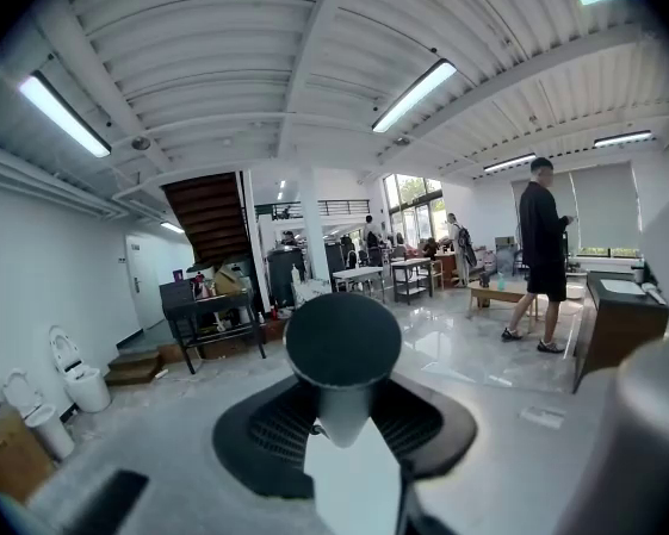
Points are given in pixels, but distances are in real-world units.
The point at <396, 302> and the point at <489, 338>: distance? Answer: 196.1 cm
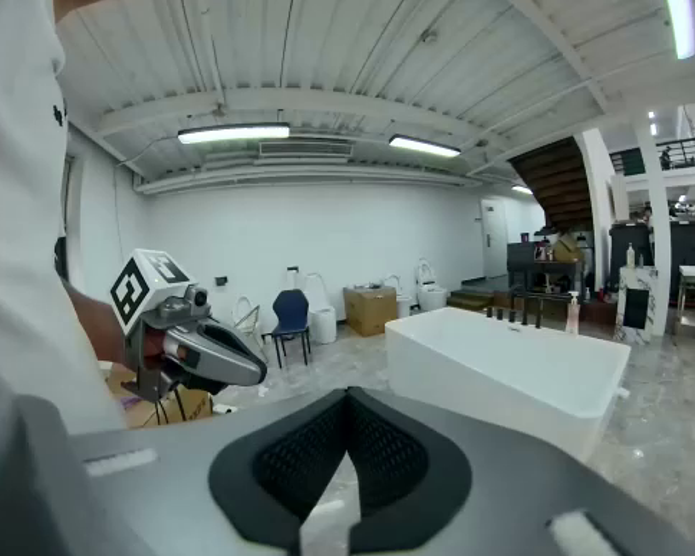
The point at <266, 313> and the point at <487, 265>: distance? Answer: 498.5 cm
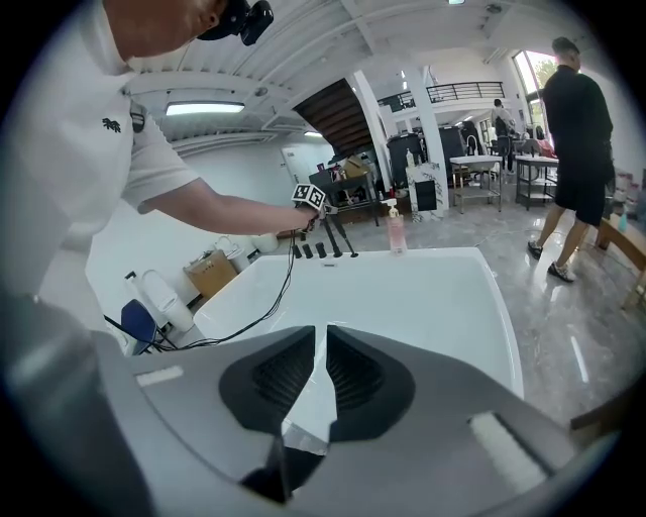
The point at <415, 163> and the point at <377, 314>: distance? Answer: 237.8 cm
